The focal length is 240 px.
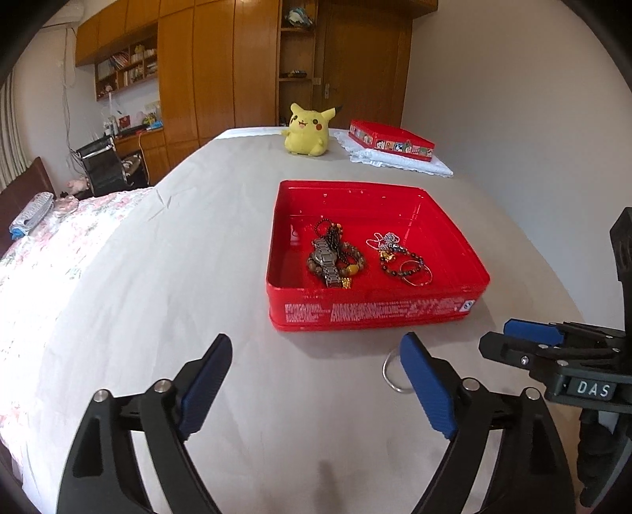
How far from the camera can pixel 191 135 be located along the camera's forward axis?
5.786 ft

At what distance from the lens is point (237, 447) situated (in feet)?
0.519

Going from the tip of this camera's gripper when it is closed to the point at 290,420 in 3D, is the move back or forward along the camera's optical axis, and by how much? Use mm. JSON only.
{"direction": "forward", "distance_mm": 52}

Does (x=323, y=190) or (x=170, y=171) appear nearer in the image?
(x=323, y=190)

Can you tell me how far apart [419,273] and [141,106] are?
336.3 centimetres

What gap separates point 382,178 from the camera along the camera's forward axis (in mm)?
577

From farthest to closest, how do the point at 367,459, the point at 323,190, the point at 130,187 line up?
the point at 130,187, the point at 323,190, the point at 367,459

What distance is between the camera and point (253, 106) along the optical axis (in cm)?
167.6

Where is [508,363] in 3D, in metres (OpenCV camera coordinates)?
(0.119, 0.058, 0.107)

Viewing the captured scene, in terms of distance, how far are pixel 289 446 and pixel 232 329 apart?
136mm

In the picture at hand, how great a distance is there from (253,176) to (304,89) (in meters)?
1.940

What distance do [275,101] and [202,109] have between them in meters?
0.661

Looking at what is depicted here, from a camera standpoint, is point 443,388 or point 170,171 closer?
point 443,388

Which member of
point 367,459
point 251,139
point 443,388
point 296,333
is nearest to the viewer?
point 443,388

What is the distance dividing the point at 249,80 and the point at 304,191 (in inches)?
74.89

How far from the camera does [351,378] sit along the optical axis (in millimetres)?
216

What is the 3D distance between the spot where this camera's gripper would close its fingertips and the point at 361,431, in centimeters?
12.3

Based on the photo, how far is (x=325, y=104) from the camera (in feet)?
7.124

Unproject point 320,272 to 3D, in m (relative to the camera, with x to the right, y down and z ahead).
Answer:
(0.005, 0.003, 0.305)

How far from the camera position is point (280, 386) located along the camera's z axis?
0.206 m

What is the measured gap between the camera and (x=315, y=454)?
0.526 feet

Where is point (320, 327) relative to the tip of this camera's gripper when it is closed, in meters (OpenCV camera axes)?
(0.004, 0.025, 0.116)

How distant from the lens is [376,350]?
239 mm

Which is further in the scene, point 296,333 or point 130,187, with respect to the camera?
point 130,187

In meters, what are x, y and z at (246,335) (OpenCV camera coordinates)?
(-0.074, 0.069, 0.243)

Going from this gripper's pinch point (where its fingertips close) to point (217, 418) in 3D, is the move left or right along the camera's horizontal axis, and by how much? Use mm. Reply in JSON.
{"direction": "left", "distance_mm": 89}

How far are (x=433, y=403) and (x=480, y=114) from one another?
173.5 centimetres
